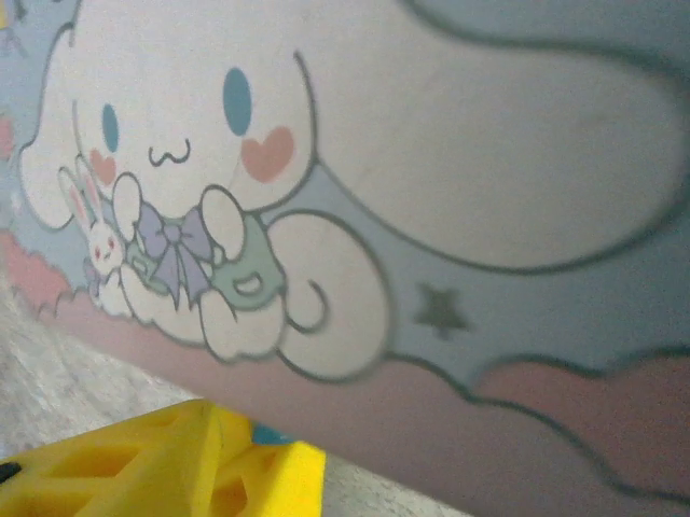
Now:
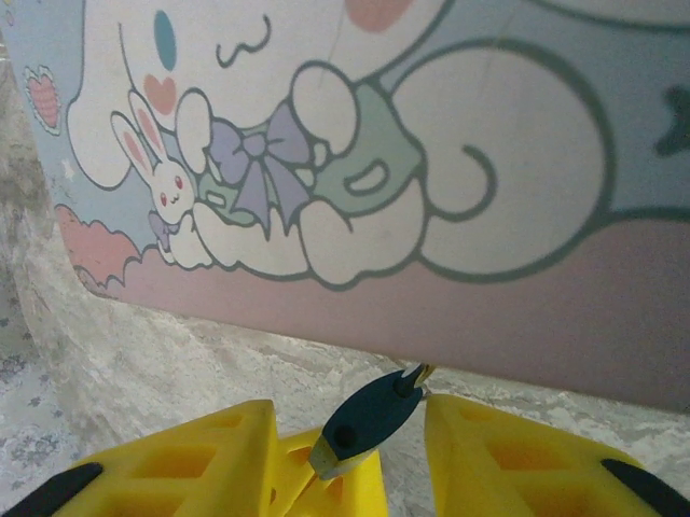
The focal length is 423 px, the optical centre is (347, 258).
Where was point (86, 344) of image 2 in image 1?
[36, 368]
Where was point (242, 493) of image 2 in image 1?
on the gripper
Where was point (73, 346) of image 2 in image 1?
[22, 368]
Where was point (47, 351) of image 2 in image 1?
out of view
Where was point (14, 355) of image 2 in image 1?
out of view
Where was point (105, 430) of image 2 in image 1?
hidden
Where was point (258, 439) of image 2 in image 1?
on the gripper
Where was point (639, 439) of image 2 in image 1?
out of view
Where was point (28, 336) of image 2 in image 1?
out of view
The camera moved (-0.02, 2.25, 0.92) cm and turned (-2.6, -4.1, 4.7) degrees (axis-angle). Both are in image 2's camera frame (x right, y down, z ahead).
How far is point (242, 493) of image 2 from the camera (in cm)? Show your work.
Same point in image 1: it moves with the camera, so can't triangulate
Estimated depth ≈ 6.8 cm
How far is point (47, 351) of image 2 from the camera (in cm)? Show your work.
Same point in image 1: out of view, so can't triangulate
Estimated depth ≈ 48.6 cm
